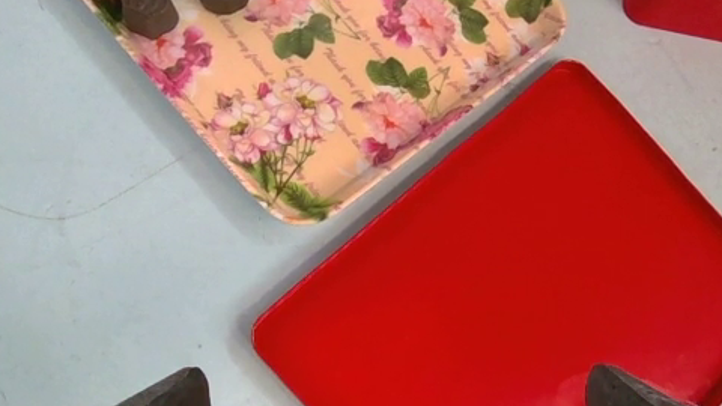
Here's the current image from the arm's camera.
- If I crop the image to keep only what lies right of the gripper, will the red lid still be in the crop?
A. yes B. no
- A
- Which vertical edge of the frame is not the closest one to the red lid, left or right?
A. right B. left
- B
